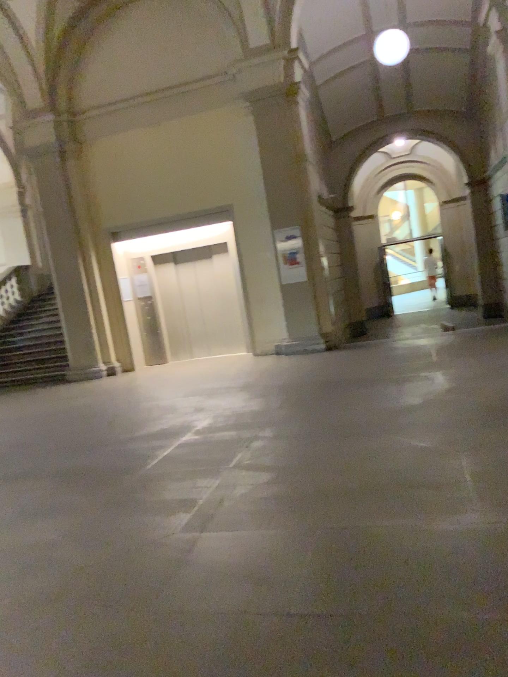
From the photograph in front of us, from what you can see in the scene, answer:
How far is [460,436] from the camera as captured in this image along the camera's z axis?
3902 millimetres

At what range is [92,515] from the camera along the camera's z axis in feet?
11.6

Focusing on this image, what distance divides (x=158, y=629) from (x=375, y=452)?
2096mm

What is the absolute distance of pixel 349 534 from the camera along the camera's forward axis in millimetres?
2754

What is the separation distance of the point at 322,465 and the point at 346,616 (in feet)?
5.55

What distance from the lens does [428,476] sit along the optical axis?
10.9 feet

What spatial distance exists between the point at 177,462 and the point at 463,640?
279 cm

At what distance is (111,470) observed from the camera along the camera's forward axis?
4.40 meters

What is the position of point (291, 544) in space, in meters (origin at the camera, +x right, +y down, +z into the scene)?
(0.18, 1.02, 2.74)

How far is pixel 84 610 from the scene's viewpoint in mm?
2447

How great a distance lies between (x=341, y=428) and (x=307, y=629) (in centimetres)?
259

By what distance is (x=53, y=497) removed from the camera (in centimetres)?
398

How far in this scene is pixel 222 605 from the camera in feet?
7.62

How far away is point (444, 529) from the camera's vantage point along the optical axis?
2668mm

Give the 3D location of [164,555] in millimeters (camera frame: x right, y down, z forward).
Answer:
(-462, 1111, 2846)

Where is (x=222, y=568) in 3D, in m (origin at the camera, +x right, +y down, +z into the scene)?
(-0.15, 1.08, 2.62)
